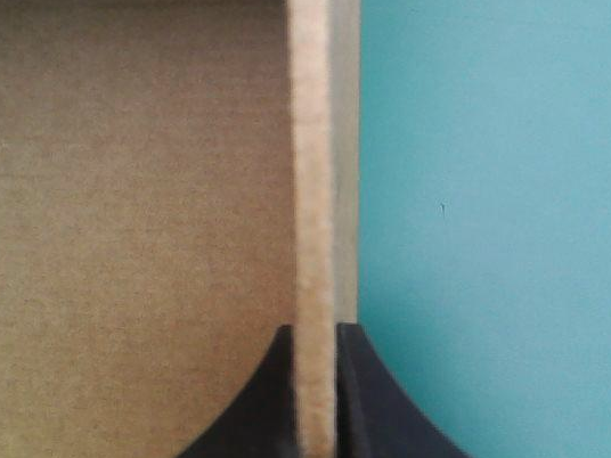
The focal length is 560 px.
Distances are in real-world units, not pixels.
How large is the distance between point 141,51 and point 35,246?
7.2cm

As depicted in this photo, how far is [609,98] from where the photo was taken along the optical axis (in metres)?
0.404

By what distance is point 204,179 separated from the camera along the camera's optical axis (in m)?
0.173

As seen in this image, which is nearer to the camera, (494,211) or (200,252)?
(200,252)

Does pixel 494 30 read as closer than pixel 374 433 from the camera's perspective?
No

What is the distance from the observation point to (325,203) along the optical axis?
0.071 metres

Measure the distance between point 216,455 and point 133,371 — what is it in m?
0.126

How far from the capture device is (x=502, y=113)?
0.420 m

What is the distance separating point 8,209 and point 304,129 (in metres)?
0.149

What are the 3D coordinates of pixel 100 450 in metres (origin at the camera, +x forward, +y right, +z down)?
(0.198, -0.070, 0.076)

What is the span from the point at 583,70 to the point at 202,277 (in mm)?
361

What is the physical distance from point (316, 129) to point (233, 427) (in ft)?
0.141

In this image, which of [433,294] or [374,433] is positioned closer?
[374,433]

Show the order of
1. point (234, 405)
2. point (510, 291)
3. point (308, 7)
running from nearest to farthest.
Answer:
point (308, 7)
point (234, 405)
point (510, 291)

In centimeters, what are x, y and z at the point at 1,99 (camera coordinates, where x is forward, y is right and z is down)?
(17.6, -9.4, -4.0)

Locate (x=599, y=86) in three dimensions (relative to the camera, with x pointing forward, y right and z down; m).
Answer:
(0.408, 0.214, -0.104)

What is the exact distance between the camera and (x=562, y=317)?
0.368 m

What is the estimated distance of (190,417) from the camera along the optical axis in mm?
191

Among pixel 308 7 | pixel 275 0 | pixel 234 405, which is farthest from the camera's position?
pixel 275 0

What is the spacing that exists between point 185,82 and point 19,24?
0.053 metres

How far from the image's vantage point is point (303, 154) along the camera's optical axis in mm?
69

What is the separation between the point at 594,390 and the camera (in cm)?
35.1

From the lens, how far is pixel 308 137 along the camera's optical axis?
0.069 meters
